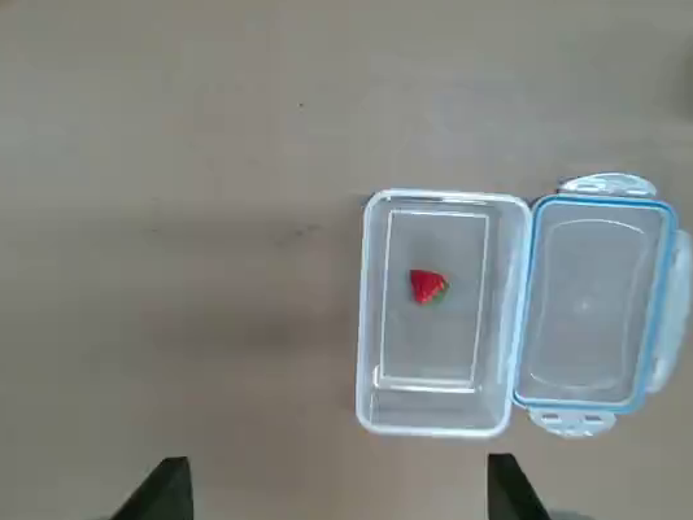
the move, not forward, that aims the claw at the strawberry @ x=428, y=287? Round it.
Right by 0.06 m; up by 0.01 m

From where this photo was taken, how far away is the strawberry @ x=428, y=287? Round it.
About 0.46 m

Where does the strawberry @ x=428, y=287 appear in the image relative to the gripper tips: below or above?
Above

